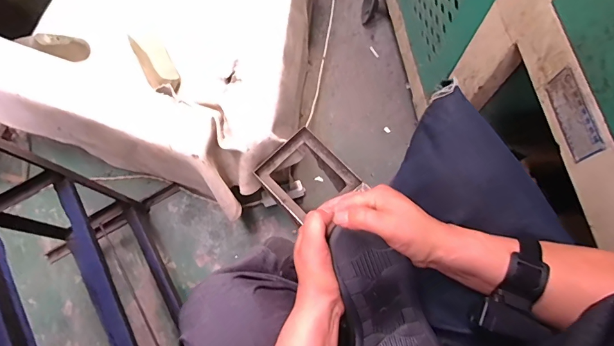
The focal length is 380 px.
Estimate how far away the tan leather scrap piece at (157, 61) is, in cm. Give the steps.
Edge pixels: (140, 33), (171, 92)
True size ≈ 19.9 cm
Size in the image = sqrt((171 - 140)^2 + (92 - 33)^2) = 67 px
Distance = focal length * true size / size in the image = 380 * 19.9 / 67 = 112.9 cm
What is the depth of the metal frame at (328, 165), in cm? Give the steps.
Edge pixels: (303, 126), (363, 190)
True size ≈ 22.9 cm
Size in the image = sqrt((363 - 303)^2 + (190 - 126)^2) = 88 px
Distance = focal length * true size / size in the image = 380 * 22.9 / 88 = 98.9 cm
